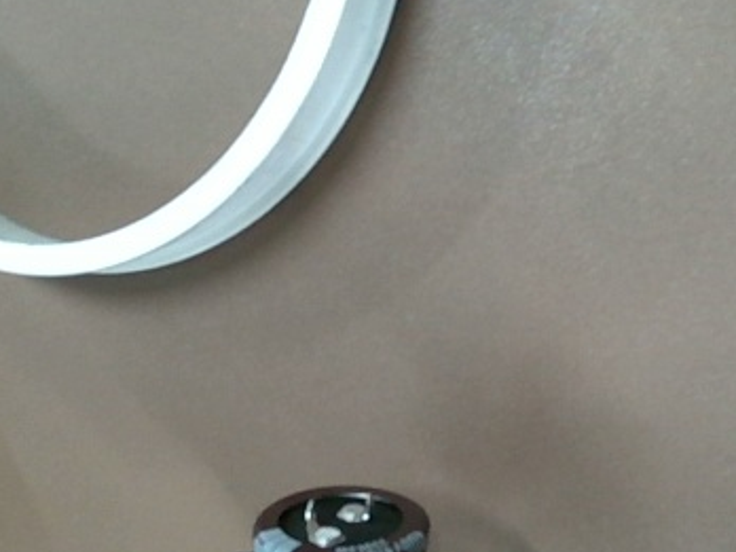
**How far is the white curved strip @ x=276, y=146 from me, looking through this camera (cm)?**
It's roughly 16.9 cm from the lens.

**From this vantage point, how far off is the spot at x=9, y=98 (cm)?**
Close to 22.2 cm.

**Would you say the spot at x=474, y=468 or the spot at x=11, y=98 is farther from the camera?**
The spot at x=11, y=98 sits farther back.

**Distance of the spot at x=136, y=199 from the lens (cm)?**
About 20.7 cm from the camera.

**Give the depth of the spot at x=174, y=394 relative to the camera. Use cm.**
20.5 cm or so.

